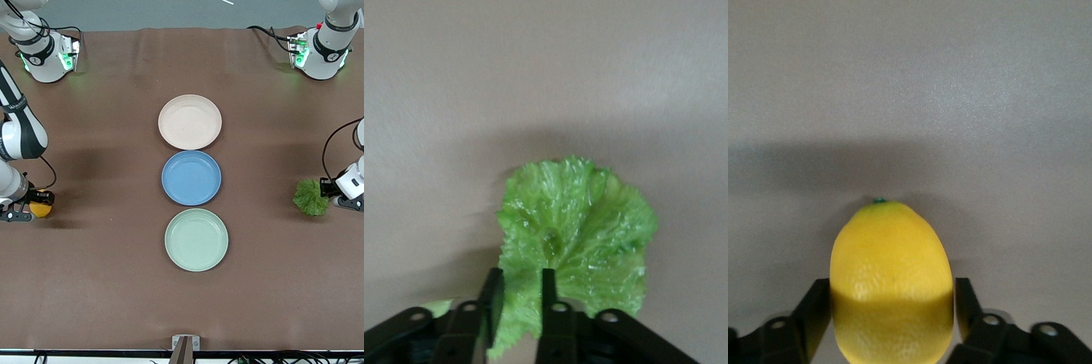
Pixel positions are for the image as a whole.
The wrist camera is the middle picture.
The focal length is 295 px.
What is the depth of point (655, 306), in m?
0.22
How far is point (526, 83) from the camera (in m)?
0.18
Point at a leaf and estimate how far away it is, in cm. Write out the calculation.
Location: (576, 235)
Opposite edges: (499, 255), (644, 265)
Span in the image = sqrt((644 - 499)^2 + (265 - 255)^2) = 145 px
Physical span: about 9.5 cm
Depth = focal length * physical span / span in the image = 295 * 9.5 / 145 = 19.3 cm
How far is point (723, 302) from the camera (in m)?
0.23
